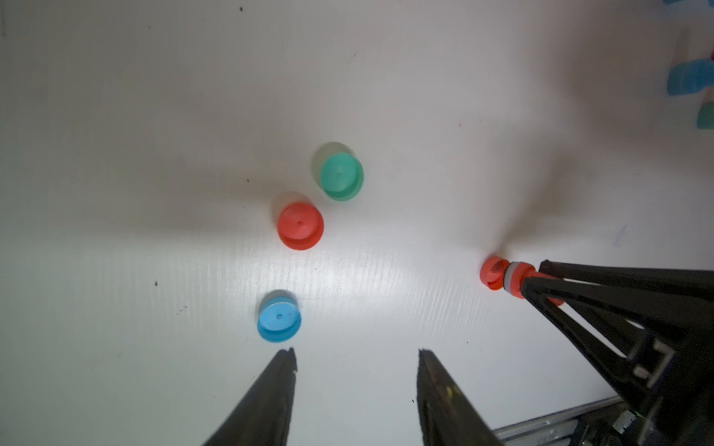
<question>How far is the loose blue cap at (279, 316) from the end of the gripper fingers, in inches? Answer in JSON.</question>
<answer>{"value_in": 3.1}</answer>
